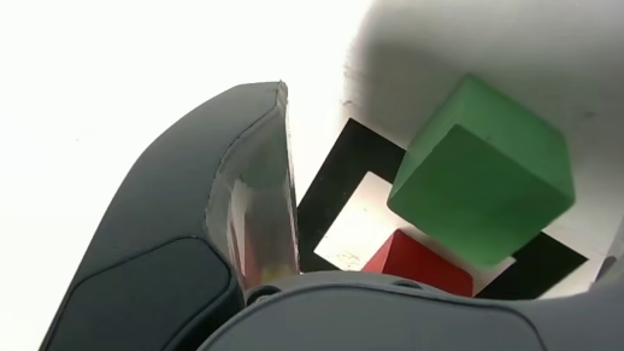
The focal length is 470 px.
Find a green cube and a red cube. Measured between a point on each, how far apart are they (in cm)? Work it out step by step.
Green cube: at (486, 171), depth ≈ 13.7 cm
Red cube: at (418, 262), depth ≈ 20.0 cm
Offset in the image plane ≈ 4.4 cm
Depth offset = 20.0 − 13.7 = 6.3 cm
Total distance = √(offset in the image plane² + depth offset²) = √(4.4² + 6.3²) = 7.7 cm
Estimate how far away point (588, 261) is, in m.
0.18
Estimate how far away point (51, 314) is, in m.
0.41
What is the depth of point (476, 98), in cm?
15.2
